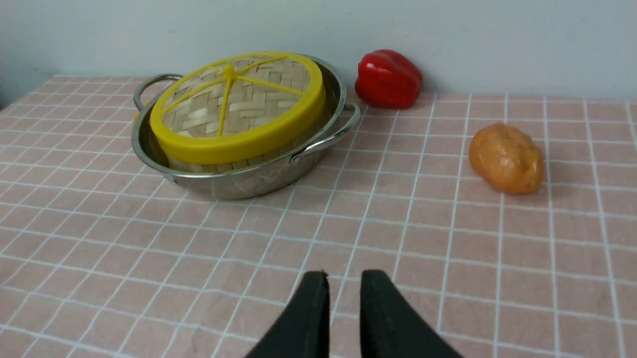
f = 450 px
Tell me the distance from the camera to the spot at pixel (187,328). Use a full sentence.
Answer: The spot at pixel (187,328) is at a depth of 17.3 inches.
how far away is the spot at pixel (106,123) from the camera in this shot
Use a full sentence.
Answer: The spot at pixel (106,123) sits 30.0 inches from the camera.
I want the one farther from the camera, the spot at pixel (433,304) or the spot at pixel (394,222). Use a full sentence.
Answer: Looking at the spot at pixel (433,304) and the spot at pixel (394,222), the one further back is the spot at pixel (394,222).
Please compute the straight-line distance between the spot at pixel (106,123) and the spot at pixel (135,262). Use a full sentence.
Answer: In the real scene, the spot at pixel (106,123) and the spot at pixel (135,262) are separated by 13.8 inches, point to point.
Estimate how far from the lens the spot at pixel (135,262) is. Use a full sentence.
Answer: The range from the camera to the spot at pixel (135,262) is 20.2 inches.
In three-dimensional space, how far apart are the spot at pixel (433,304) and the spot at pixel (187,328)? Use a full sentence.
Answer: Measured point to point, the spot at pixel (433,304) and the spot at pixel (187,328) are 9.3 inches apart.
How far from the camera would you say the spot at pixel (54,204) is? Use a full sentence.
Answer: Seen from the camera, the spot at pixel (54,204) lies at a depth of 24.4 inches.
